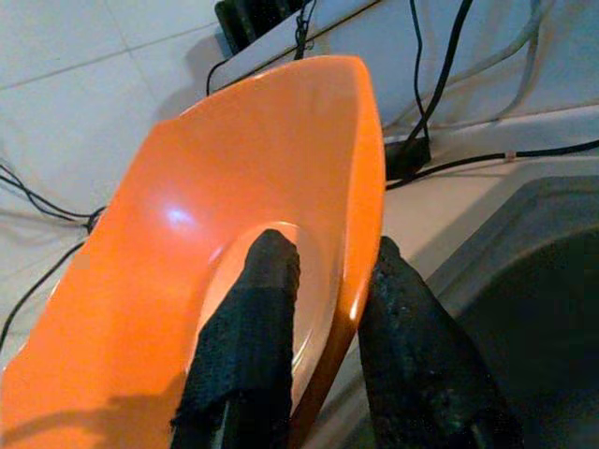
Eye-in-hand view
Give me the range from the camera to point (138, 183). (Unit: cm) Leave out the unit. 23.4
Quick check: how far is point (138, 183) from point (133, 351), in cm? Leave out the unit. 9.9
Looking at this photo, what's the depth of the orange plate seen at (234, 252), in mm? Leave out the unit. 220
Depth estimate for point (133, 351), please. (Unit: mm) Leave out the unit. 207
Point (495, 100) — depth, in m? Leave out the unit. 0.382
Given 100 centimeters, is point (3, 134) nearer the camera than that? yes
